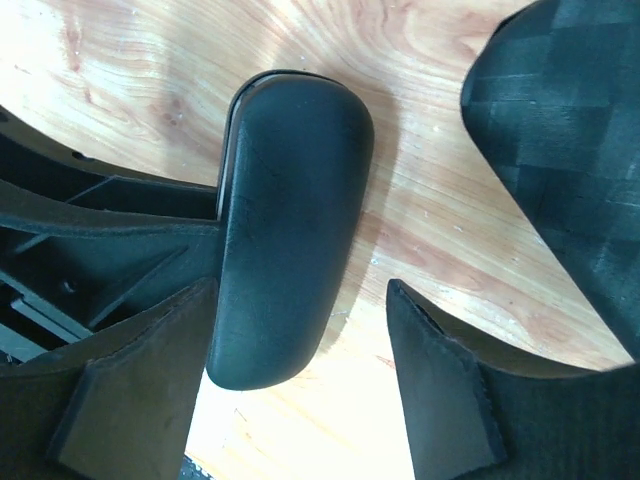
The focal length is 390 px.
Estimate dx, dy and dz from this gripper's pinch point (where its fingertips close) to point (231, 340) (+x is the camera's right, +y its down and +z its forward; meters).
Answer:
(-0.033, 0.028, 0.029)

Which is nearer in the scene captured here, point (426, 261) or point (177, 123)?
point (426, 261)

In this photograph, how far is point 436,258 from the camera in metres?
0.185

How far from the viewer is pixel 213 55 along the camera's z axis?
206 mm

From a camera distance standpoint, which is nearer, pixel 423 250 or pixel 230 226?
pixel 230 226

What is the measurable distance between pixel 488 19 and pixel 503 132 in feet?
0.173

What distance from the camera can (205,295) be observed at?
135mm

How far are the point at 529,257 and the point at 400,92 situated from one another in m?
0.091

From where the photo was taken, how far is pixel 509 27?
12.5 centimetres

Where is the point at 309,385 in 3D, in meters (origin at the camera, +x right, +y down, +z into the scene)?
(-0.005, 0.094, 0.245)

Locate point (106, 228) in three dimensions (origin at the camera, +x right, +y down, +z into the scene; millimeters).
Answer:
(-77, -3, 141)

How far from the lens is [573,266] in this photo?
132 mm

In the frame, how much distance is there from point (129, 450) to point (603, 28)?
6.38 inches

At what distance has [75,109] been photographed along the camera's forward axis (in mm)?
266

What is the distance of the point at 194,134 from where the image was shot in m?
0.227

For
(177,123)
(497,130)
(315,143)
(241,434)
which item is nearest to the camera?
(497,130)

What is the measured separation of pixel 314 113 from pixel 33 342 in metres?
0.137

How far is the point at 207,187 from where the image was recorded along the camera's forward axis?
7.31 inches

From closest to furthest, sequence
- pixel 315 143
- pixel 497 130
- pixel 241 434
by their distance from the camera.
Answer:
pixel 497 130, pixel 315 143, pixel 241 434

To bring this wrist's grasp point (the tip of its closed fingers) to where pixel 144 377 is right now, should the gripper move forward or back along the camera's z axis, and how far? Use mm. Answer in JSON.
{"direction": "back", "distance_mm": 61}

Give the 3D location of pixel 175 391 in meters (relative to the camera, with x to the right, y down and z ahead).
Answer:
(-0.039, 0.043, 0.107)

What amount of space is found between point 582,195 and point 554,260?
0.051 m

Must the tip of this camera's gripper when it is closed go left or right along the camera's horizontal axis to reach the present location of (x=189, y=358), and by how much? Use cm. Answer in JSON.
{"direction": "left", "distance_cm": 3.2}

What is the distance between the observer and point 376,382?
8.74 inches

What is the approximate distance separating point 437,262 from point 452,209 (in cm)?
2.7

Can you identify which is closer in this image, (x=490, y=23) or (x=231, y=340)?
(x=490, y=23)

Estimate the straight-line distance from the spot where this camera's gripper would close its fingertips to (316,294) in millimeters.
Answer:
34
